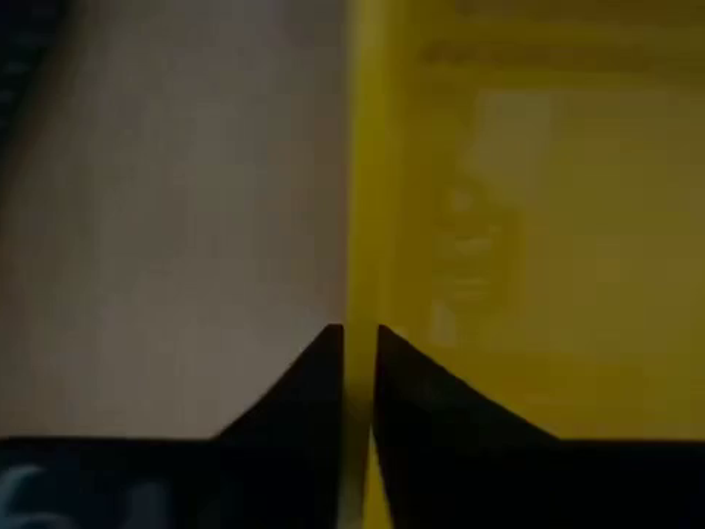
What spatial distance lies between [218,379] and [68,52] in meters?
0.095

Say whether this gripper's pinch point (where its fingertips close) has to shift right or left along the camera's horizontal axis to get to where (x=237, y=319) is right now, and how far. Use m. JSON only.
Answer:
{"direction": "left", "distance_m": 0.034}

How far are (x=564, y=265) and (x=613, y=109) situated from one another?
4.1cm

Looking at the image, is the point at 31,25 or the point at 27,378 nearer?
the point at 31,25

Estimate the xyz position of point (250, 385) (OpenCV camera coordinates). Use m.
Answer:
(-0.029, 0.035, 0.134)

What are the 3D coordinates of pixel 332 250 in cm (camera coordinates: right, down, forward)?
(-0.6, -0.4, 13.0)

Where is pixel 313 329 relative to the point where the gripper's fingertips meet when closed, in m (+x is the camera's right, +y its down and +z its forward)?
(-0.013, -0.002, 0.022)

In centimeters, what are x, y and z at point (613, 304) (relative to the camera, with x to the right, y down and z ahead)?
(7.2, 1.1, 13.6)

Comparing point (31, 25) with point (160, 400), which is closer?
point (31, 25)

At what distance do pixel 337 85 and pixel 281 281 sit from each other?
0.175ft

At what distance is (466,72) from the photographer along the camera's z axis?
12.1cm

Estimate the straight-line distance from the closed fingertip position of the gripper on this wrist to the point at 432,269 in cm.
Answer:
3.5

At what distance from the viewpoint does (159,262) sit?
0.127 meters

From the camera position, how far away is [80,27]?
11.5cm

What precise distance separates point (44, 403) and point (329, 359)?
0.330 ft

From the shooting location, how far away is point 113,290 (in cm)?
12.7

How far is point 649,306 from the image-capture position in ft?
0.446

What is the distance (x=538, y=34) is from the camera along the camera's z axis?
0.120m

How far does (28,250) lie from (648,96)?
16.9 cm

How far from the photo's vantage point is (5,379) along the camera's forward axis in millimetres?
131

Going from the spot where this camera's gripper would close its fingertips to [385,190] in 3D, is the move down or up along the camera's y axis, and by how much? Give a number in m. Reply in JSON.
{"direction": "up", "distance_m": 0.039}

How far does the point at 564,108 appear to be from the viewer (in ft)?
0.407

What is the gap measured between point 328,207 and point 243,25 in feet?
0.167

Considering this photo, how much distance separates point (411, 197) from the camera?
0.417 ft
